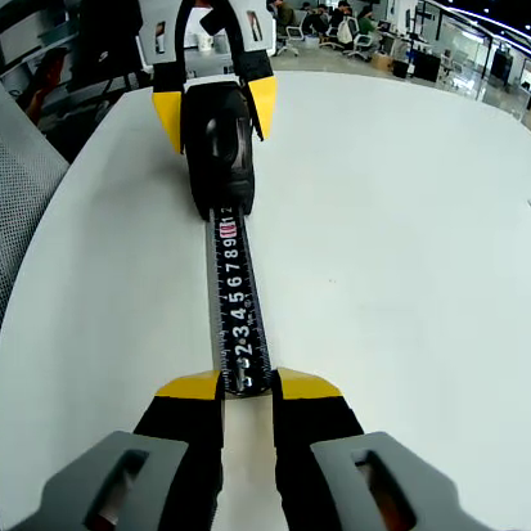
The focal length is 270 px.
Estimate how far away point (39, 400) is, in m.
0.11
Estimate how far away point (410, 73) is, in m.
3.31
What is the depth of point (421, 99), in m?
0.41
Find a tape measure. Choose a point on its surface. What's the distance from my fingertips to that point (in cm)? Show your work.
Where the fingertips would meet: at (250, 369), depth ≈ 12.5 cm
Tape measure: at (241, 336), depth ≈ 12.9 cm
Ahead = object depth - fingertip depth = 12.9 - 12.5 = 0.4 cm
Right of the fingertips ≈ -0.4 cm
Down from the fingertips ≈ -1.7 cm
Total distance = sqrt(ahead^2 + right^2 + down^2) = sqrt(0.4^2 + (-0.4)^2 + (-1.7)^2) = 1.8 cm
